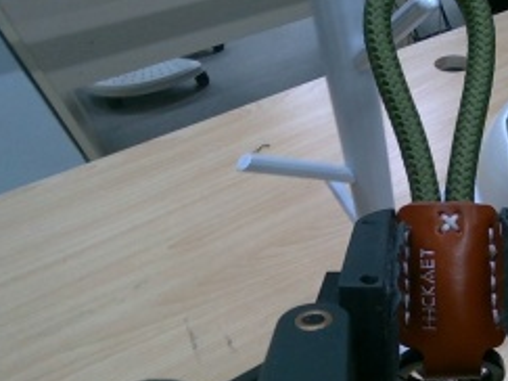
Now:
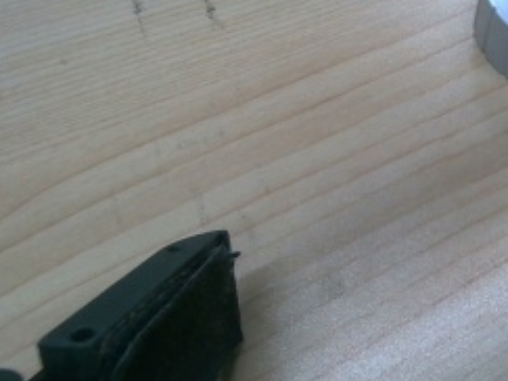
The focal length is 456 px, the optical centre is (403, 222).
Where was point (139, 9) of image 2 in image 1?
[194, 347]
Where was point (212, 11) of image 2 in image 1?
[229, 343]
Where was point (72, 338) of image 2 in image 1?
on the gripper
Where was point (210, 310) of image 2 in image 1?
on the gripper
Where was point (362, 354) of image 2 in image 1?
out of view
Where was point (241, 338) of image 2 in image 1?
out of view
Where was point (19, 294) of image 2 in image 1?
out of view
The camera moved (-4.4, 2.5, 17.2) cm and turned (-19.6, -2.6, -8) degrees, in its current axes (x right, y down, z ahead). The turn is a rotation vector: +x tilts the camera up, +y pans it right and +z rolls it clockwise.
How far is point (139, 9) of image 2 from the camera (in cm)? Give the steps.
In image 1: (194, 347)
Lens distortion: small
Without the rotation = (194, 347) rotated by (19.6, 2.6, 8) degrees = (219, 160)
Shift in y = 160 − 9 = 151 px
Pixels from centre = 160 − 222 = -62 px
Depth = (focal length × move down − pixels from centre × move ahead) / shift = (456 × 2.5 − (-62) × 17.2) / 151 = (1140 − (-1066.4)) / 151 = 2206.4 / 151 = 14.6 cm
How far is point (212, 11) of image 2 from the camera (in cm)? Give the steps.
In image 1: (229, 343)
Lens distortion: small
Without the rotation = (229, 343) rotated by (19.6, 2.6, 8) degrees = (252, 161)
Shift in y = 161 − 11 = 150 px
Pixels from centre = 161 − 222 = -61 px
Depth = (focal length × move down − pixels from centre × move ahead) / shift = (456 × 2.5 − (-61) × 17.2) / 150 = (1140 − (-1049.2)) / 150 = 2189.2 / 150 = 14.6 cm
